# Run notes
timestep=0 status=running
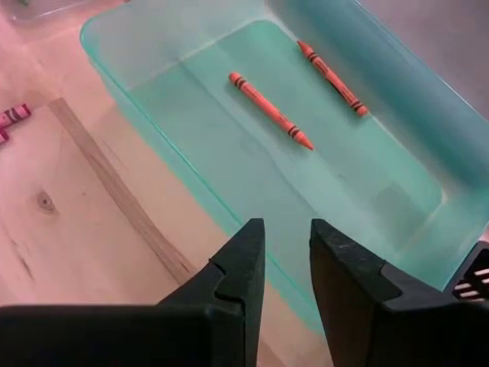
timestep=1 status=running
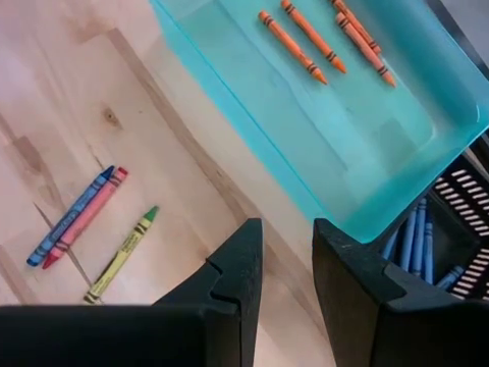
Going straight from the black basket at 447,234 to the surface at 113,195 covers 302 mm.
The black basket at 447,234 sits 304 mm from the camera.
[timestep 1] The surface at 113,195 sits 270 mm from the camera.
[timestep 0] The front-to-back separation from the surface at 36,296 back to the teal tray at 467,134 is 32 mm.
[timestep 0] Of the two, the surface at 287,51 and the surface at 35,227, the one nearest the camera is the surface at 35,227.
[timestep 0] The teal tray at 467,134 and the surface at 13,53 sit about 350 mm from each other.
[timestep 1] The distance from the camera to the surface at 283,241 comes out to 284 mm.
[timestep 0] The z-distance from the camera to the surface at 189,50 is 286 mm.
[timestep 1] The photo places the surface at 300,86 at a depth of 309 mm.
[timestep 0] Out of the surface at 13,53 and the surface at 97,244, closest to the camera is the surface at 97,244.
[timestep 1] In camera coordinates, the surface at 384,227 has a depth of 228 mm.
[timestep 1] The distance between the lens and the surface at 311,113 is 306 mm.
